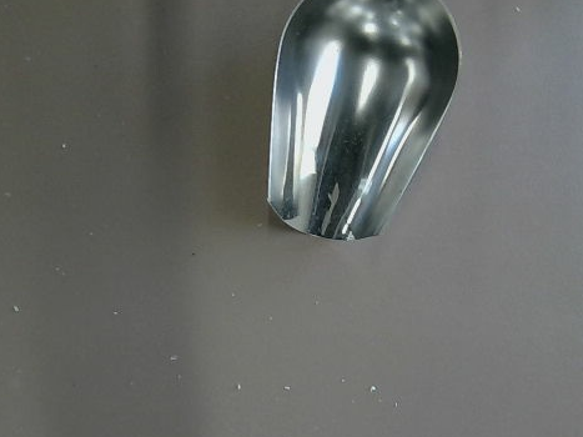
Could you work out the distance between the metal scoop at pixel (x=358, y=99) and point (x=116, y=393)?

8.7 inches

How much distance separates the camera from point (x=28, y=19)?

13.4 inches

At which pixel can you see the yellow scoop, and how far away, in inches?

Yellow scoop not visible

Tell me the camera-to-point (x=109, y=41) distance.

13.4 inches

